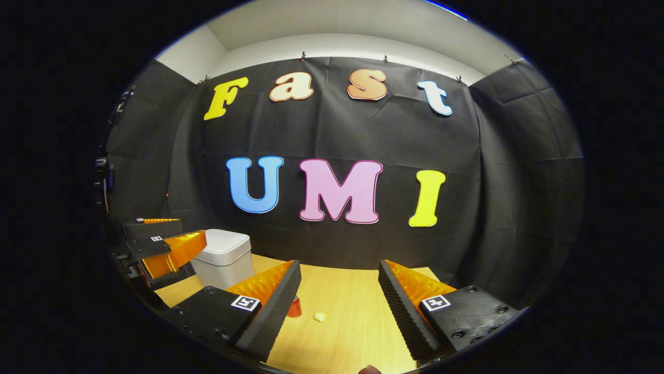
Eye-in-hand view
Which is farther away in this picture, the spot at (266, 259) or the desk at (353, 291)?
That's the spot at (266, 259).
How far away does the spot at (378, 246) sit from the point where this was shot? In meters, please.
It's about 0.742 m away.
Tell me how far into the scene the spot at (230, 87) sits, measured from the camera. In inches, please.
Roughly 27.4 in from the viewpoint.
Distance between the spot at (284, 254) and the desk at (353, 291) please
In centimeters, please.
Just about 41.9 cm.
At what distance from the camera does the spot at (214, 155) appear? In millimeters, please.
749 mm or so.
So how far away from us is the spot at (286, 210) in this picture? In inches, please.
30.1 in.
